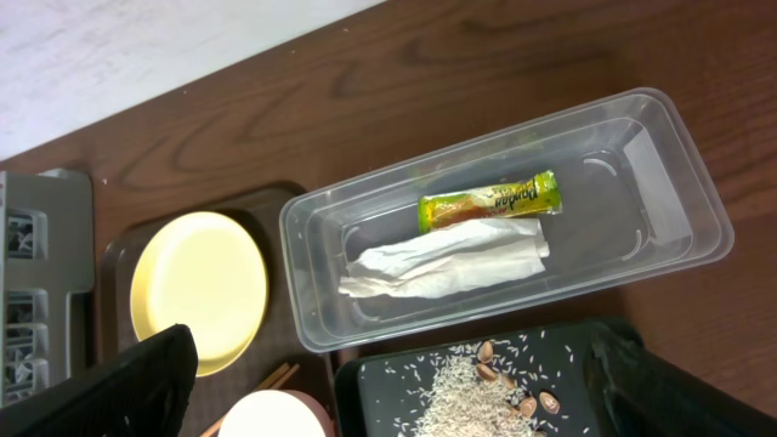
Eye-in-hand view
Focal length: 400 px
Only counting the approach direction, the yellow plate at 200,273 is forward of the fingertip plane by 329 mm.
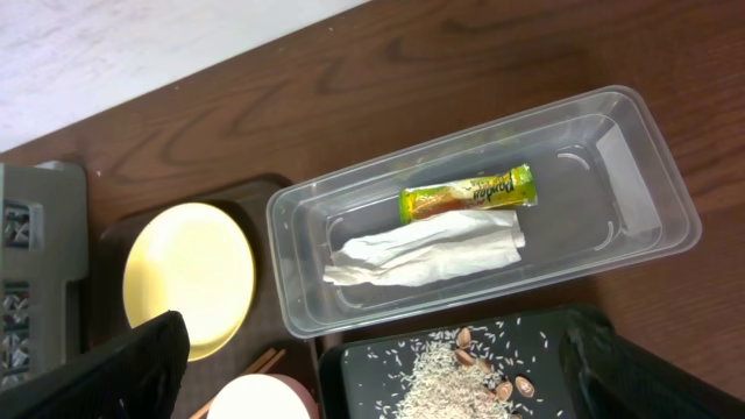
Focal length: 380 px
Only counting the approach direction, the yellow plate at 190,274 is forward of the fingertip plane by 319 mm.
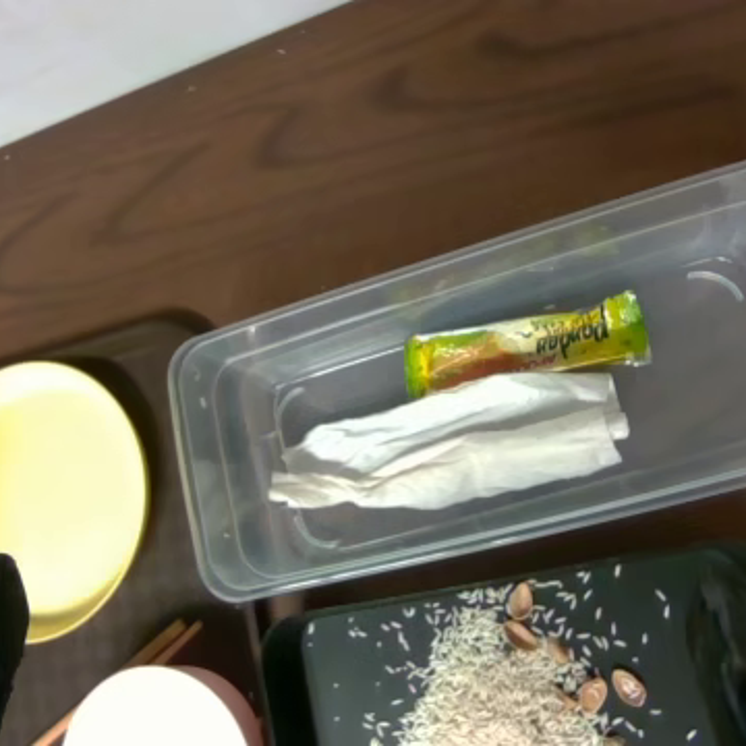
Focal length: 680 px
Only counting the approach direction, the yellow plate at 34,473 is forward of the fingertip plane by 326 mm.
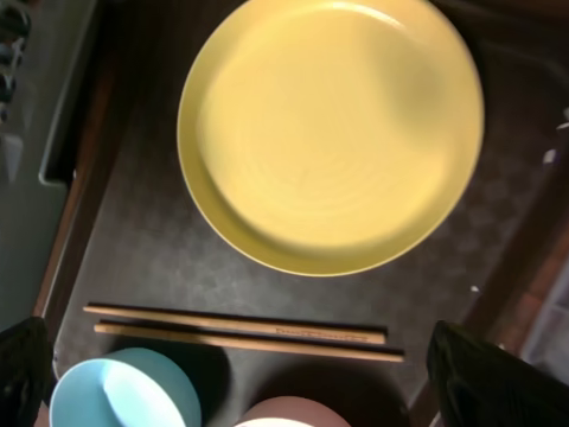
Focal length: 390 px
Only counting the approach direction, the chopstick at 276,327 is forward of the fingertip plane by 148 mm.
